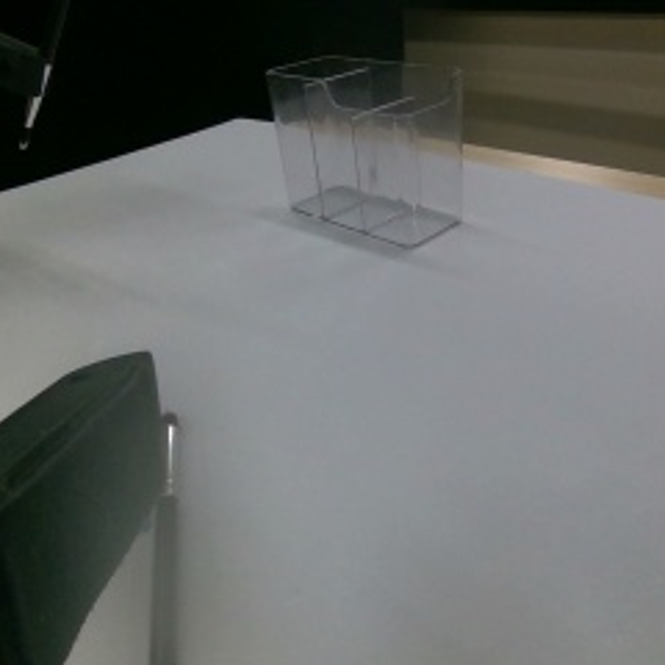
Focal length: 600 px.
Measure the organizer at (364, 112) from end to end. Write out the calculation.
True size ≈ 12.3 cm
Opposite edges: (364, 59), (364, 231)
Size in the image = 231 − 59 = 172 px
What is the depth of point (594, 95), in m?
1.44
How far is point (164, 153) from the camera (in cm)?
61.2
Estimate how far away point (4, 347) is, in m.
0.32
